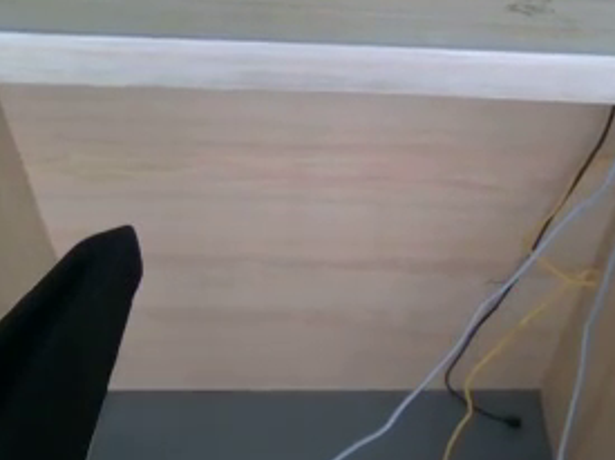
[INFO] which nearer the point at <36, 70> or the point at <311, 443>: point at <36, 70>
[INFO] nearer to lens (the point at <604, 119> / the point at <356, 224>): point at <604, 119>
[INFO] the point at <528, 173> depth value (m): 0.932
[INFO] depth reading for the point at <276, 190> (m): 0.971
